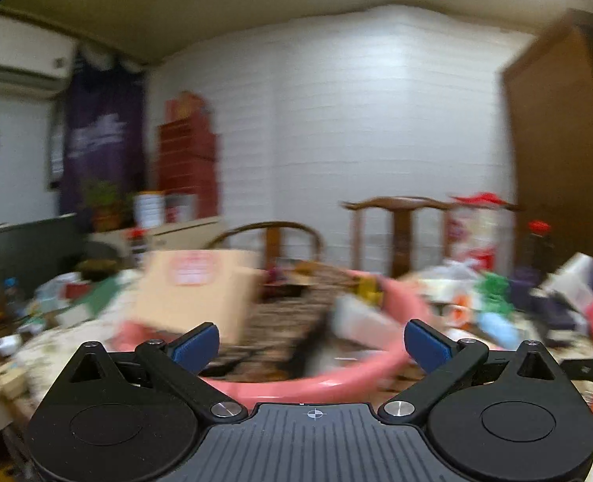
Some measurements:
[request] I want to know how far the spot at pixel x=262, y=166 is from the camera. [feet] Answer in JSON.
[reply] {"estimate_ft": 5.6}
[request] I'd like the distance from the camera to the spot at pixel x=138, y=80. [feet] Answer in JSON.
[reply] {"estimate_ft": 5.2}
[request] 4 ft: is the spot at pixel x=254, y=45 farther than that from the camera? Answer in JSON.
[reply] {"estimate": true}
